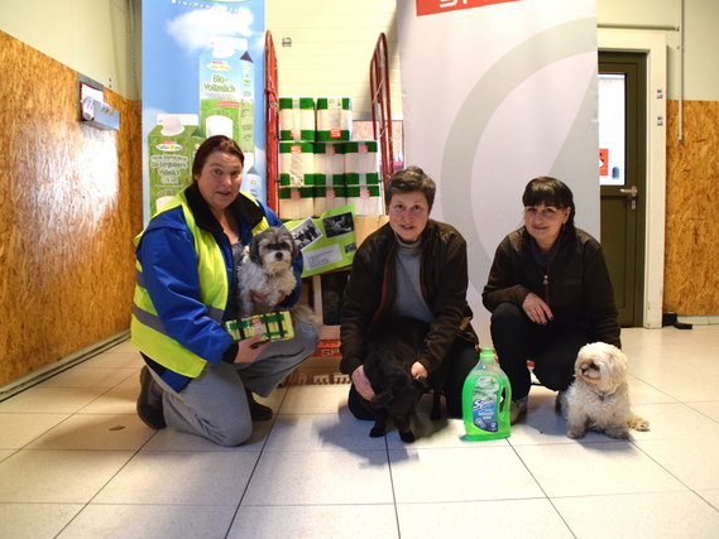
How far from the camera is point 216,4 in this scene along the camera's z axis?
3.04m

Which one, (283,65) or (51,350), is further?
(283,65)

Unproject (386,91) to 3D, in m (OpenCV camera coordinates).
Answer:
(0.15, -1.02, 2.98)

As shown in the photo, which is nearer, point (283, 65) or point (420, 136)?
point (420, 136)

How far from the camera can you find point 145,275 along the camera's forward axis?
182 centimetres

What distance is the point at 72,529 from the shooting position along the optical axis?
1.39 m

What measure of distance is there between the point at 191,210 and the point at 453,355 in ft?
3.91

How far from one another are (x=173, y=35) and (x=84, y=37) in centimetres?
79

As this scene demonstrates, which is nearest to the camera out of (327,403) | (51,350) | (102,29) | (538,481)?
(538,481)

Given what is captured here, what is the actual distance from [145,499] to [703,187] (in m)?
4.23

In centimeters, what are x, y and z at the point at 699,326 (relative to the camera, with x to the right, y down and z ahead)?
(263, 44, 397)

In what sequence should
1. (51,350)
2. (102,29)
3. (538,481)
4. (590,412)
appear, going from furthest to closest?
(102,29) > (51,350) > (590,412) > (538,481)

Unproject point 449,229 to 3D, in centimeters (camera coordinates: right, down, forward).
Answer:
(36, -16, 211)

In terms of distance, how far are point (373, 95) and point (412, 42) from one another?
0.88 meters

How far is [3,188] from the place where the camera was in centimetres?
249

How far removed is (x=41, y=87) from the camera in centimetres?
282

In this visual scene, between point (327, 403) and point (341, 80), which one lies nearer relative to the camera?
point (327, 403)

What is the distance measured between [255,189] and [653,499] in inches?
92.6

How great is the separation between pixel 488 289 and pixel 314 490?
1.14 metres

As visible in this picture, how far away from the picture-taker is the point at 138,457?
1842mm

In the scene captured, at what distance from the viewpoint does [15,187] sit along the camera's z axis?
2.59 metres

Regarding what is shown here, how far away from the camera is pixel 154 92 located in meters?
3.02

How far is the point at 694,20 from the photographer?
3883 mm
